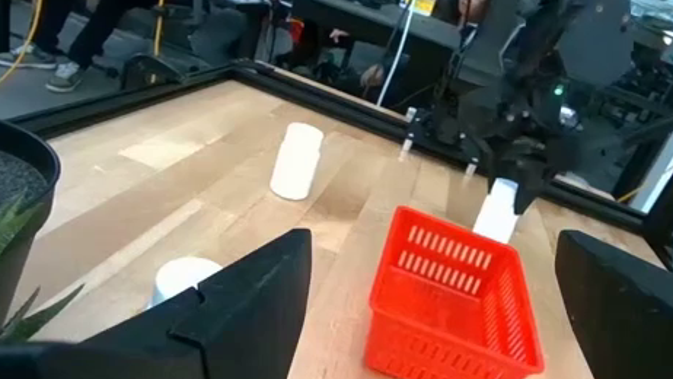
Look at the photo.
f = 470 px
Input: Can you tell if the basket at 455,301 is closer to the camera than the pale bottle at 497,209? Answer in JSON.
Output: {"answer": true}
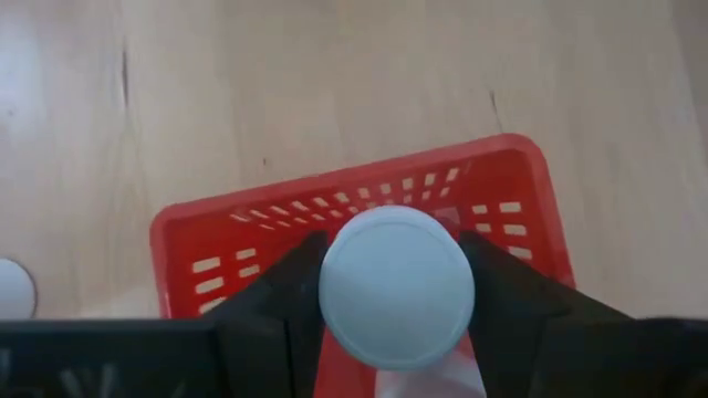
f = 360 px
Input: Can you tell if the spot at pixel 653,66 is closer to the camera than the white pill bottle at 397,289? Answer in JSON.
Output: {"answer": false}
